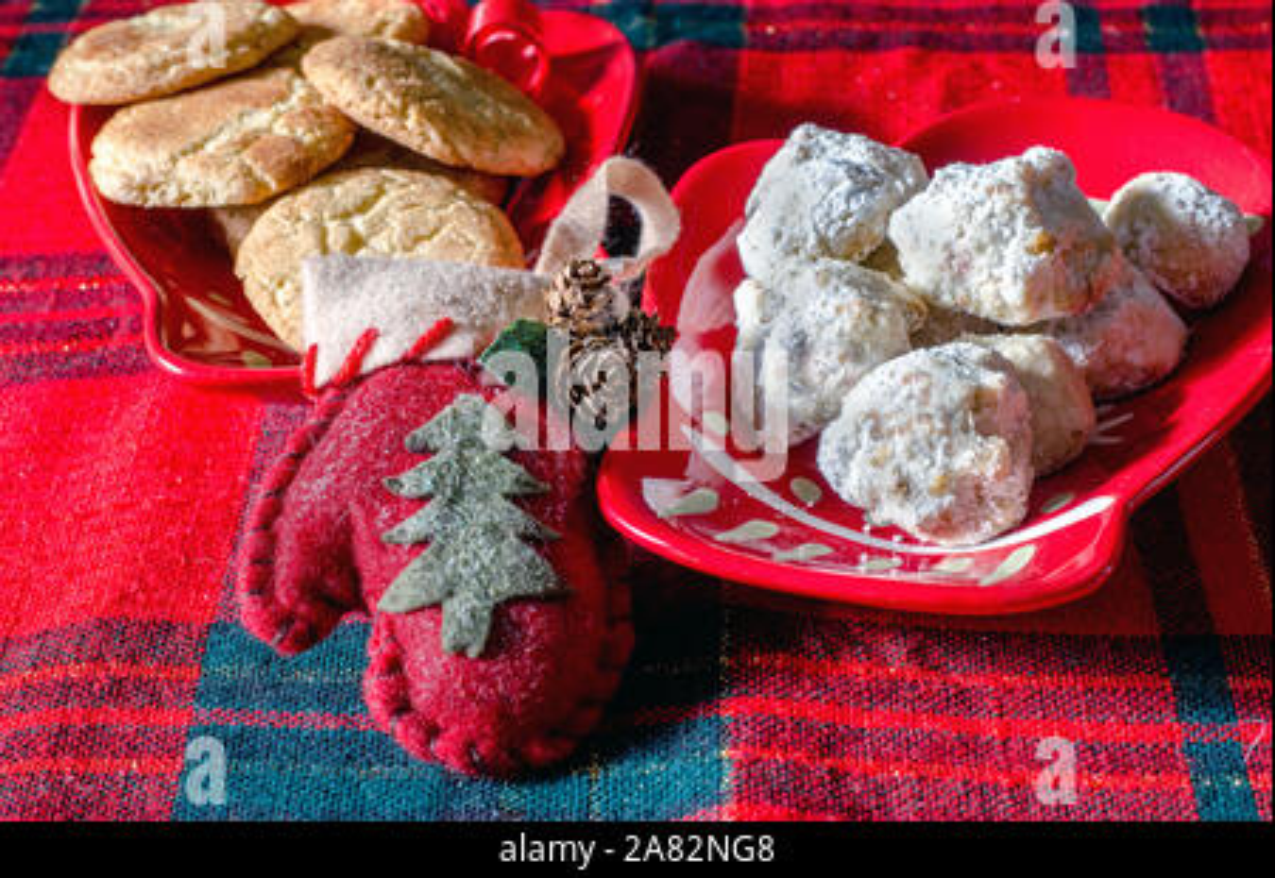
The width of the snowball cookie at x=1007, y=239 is 1.8in.
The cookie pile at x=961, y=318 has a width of 4.0in.
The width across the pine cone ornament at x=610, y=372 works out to 0.7in.
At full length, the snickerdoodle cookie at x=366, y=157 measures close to 2.7in.
